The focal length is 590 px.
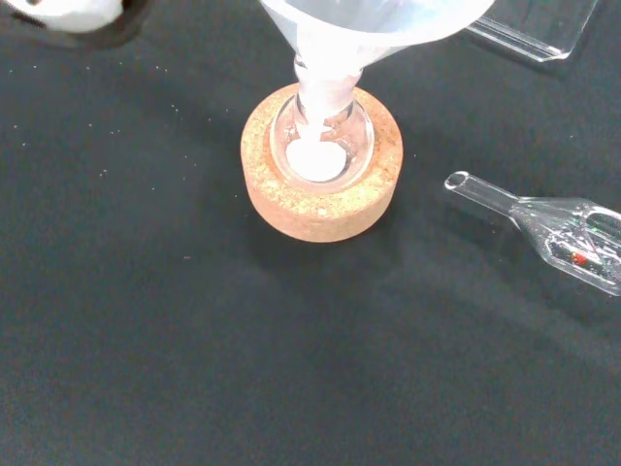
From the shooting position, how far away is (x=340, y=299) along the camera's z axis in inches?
11.35

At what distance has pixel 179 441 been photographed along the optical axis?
0.850 ft

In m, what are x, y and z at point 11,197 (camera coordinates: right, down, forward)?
(-0.154, -0.019, 0.305)

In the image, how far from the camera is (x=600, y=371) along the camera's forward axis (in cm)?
27.8

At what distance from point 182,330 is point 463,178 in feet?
0.518

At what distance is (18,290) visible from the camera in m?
0.285

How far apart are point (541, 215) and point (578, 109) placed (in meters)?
0.091

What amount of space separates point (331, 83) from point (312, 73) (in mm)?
11

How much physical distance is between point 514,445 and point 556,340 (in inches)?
2.14

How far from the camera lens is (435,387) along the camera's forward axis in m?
0.272

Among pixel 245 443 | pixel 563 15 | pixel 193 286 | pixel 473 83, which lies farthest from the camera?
pixel 563 15

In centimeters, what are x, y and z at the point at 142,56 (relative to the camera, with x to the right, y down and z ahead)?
(-9.9, -10.3, 34.7)

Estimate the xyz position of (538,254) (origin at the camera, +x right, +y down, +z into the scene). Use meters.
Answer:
(0.114, 0.011, 0.302)

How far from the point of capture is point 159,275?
0.291 metres

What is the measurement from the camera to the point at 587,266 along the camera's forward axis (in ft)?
0.959

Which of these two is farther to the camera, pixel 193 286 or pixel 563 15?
pixel 563 15

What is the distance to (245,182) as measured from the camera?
0.295m

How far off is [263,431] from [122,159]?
15.9cm

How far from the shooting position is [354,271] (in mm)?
295

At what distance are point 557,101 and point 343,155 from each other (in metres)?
0.146

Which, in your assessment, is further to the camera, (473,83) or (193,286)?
(473,83)

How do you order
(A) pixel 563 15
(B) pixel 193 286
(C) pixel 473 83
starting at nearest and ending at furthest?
(B) pixel 193 286, (C) pixel 473 83, (A) pixel 563 15

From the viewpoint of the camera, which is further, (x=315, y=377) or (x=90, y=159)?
(x=90, y=159)
